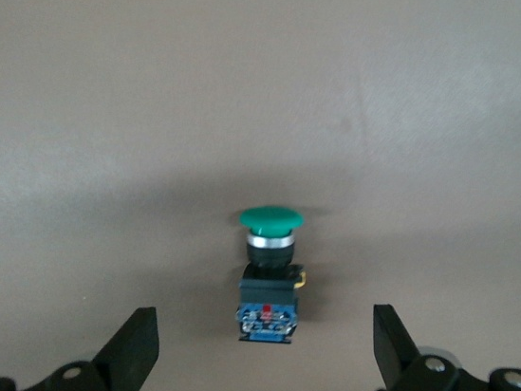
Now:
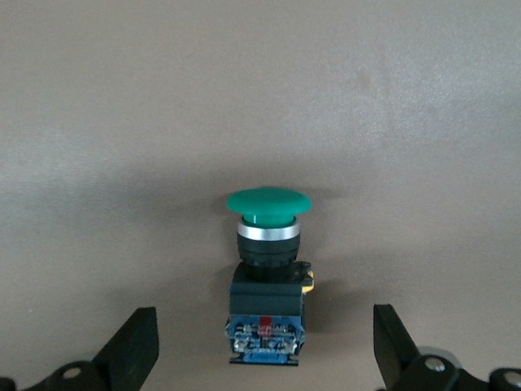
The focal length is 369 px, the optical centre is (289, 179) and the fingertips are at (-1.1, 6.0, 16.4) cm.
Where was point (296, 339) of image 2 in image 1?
[290, 323]
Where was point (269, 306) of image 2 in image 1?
[270, 298]
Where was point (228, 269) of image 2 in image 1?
[239, 268]
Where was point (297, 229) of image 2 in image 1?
[292, 239]
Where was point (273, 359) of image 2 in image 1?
[272, 338]
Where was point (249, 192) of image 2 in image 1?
[254, 210]
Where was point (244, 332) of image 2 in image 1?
[250, 317]
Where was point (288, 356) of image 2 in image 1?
[284, 336]
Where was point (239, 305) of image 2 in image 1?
[247, 296]
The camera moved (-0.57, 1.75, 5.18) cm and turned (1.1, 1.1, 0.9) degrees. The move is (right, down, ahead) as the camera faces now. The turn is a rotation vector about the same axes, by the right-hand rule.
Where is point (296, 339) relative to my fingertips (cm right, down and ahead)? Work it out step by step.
Same point in image 1: (290, 323)
Lens distortion: small
Corrected for the turn = (290, 323) rotated by (-1.1, -1.1, -0.9) degrees = (285, 331)
Disparity in x = 285 − 296 = -11 px
Pixels from centre = 285 − 289 = -4 px
Depth = (focal length × move right − pixels from centre × move ahead) ÷ disparity = (369 × (-0.57) − (-4) × 5.18) ÷ (-11) = (-210.33 − (-20.72)) ÷ (-11) = -189.61 ÷ (-11) = 17.2 cm
Right of the camera = (x − centre x) × depth ÷ focal length = (296 − 289) × 17.2 ÷ 369 = 0.3 cm
Down from the camera = (y − centre y) × depth ÷ focal length = (339 − 179) × 17.2 ÷ 369 = 7.5 cm
Offset = (right, down, depth) − fingertips = (0.3, 7.5, 17.2) − (-1.1, 6.0, 16.4) = (1.4, 1.5, 0.8) cm
Would closing now pinch that exact spot? maybe
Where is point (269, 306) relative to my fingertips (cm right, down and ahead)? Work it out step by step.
Same point in image 1: (270, 298)
Lens distortion: small
Corrected for the turn = (270, 298) rotated by (-1.1, -1.1, -0.9) degrees = (265, 306)
Disparity in x = 265 − 269 = -4 px, too small to triangulate
Estimated depth ≈ 16.4 cm
Right of the camera = (x − centre x) × depth ÷ focal length = (269 − 289) × 16.4 ÷ 369 = -0.9 cm
Down from the camera = (y − centre y) × depth ÷ focal length = (306 − 179) × 16.4 ÷ 369 = 5.6 cm
Offset = (right, down, depth) − fingertips = (-0.9, 5.6, 16.4) − (-1.1, 6.0, 16.4) = (0.2, -0.4, 0.0) cm
Would closing now pinch that exact spot? yes
